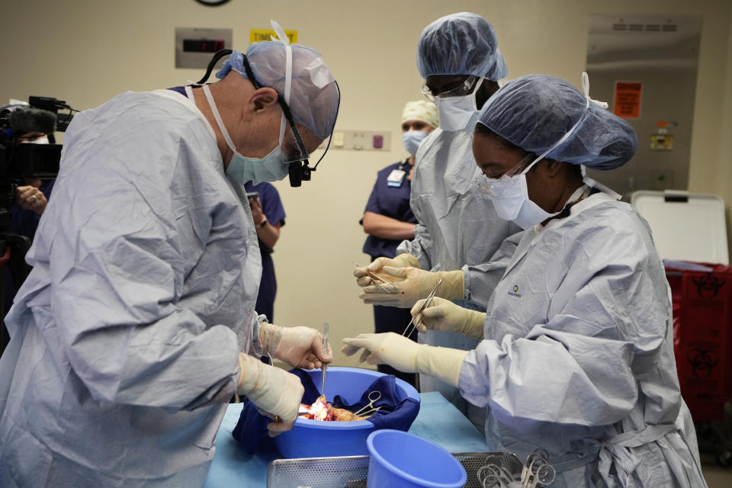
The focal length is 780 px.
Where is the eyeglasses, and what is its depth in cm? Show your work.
Position in the image: (291, 136)
Edges: (223, 50), (316, 168)
Size in pixels = √((316 - 223)² + (168 - 50)²) = 150 px
Physical size ≈ 26.8 cm
Depth = focal length × physical size / size in pixels = 780 × 26.8 / 150 = 139.4 cm
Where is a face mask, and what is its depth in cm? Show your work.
Position in the image: (250, 165)
Edges: (203, 86), (274, 181)
Size in pixels = √((274 - 203)² + (181 - 86)²) = 119 px
Physical size ≈ 21.0 cm
Depth = focal length × physical size / size in pixels = 780 × 21.0 / 119 = 137.6 cm
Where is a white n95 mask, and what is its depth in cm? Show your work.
Position in the image: (516, 184)
Edges: (499, 216), (588, 78)
Size in pixels = √((588 - 499)² + (216 - 78)²) = 164 px
Physical size ≈ 32.9 cm
Depth = focal length × physical size / size in pixels = 780 × 32.9 / 164 = 156.5 cm
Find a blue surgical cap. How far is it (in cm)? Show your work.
Position in the image: (556, 117)
Edges: (489, 99), (635, 149)
Size in pixels = √((635 - 489)² + (149 - 99)²) = 154 px
Physical size ≈ 29.1 cm
Depth = focal length × physical size / size in pixels = 780 × 29.1 / 154 = 147.4 cm
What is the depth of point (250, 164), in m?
1.355
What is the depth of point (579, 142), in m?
1.456
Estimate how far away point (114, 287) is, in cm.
108.0
